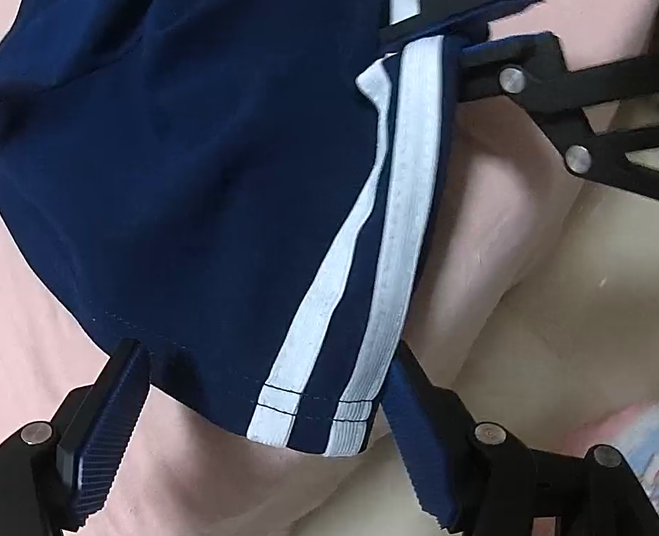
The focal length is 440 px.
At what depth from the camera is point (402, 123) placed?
0.403 feet

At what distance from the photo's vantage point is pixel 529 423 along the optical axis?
530 millimetres

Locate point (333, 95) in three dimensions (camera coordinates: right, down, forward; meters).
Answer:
(0.002, -0.060, 0.143)

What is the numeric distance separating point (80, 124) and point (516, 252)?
0.637ft

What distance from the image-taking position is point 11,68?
0.185 meters

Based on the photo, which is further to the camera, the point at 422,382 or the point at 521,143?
the point at 521,143

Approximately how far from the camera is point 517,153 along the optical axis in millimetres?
155

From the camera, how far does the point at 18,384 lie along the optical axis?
0.469ft

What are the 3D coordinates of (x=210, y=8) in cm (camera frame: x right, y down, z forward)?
(-4.7, -10.8, 15.3)

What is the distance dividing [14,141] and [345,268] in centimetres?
17.9

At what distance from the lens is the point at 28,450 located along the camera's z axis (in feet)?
0.203

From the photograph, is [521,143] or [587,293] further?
[587,293]

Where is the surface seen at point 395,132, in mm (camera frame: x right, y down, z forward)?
(20, -40, 124)

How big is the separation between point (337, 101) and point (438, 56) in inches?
1.59

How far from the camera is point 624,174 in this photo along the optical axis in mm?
91

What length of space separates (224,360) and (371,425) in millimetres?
45

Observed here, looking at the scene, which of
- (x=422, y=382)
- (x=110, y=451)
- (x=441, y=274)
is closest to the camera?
(x=110, y=451)

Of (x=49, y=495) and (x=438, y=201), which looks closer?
(x=49, y=495)

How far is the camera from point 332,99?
0.143 meters

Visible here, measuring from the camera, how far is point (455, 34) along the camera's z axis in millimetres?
115

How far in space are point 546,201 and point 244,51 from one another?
0.131m

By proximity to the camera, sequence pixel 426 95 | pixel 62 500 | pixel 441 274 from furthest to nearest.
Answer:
pixel 441 274
pixel 426 95
pixel 62 500

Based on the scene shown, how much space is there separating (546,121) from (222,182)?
0.102 meters
